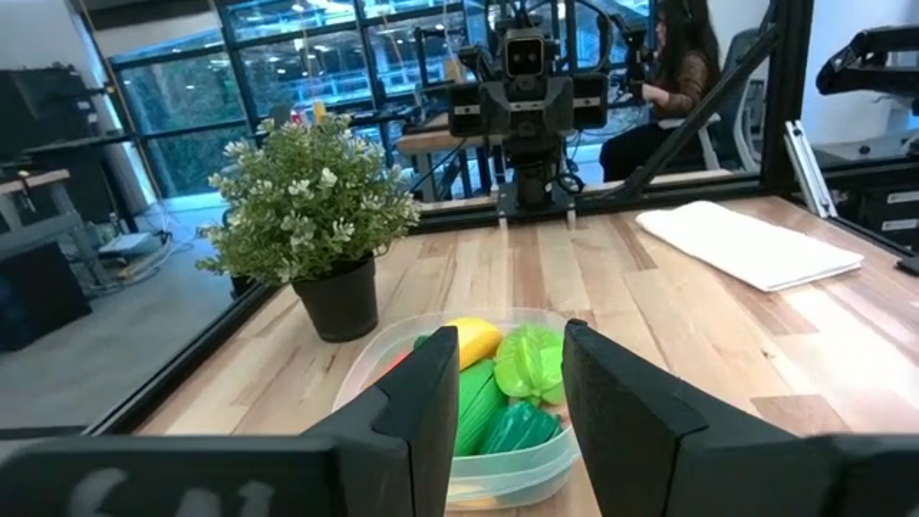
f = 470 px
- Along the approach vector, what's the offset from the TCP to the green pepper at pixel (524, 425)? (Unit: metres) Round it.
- Looks like 0.12m.
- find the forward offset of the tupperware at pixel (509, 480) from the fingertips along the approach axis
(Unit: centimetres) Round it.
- 9cm from the fingertips.
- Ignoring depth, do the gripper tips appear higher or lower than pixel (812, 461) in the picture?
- In the picture, the gripper tips appear higher than pixel (812, 461).
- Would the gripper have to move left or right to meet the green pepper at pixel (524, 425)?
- Right for the green pepper at pixel (524, 425).
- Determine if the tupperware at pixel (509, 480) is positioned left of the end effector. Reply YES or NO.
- NO
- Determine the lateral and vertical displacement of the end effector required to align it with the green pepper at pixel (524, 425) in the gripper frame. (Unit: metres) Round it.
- It's 0.02m right and 0.12m down.
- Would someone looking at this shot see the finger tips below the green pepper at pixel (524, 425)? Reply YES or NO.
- NO.
